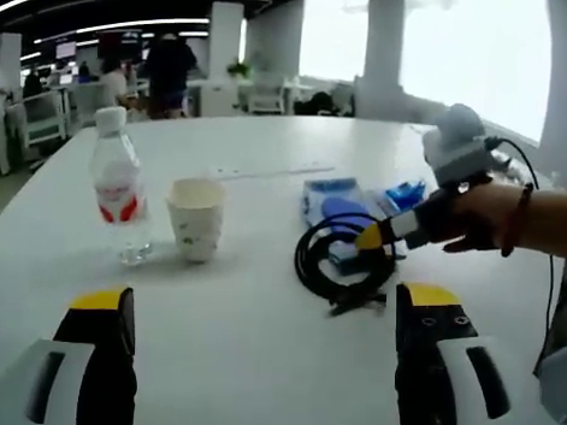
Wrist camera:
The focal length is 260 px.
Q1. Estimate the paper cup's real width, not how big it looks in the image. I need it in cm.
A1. 5.7 centimetres

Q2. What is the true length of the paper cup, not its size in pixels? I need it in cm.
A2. 10.0 centimetres

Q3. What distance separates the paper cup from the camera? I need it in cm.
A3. 25.2 centimetres

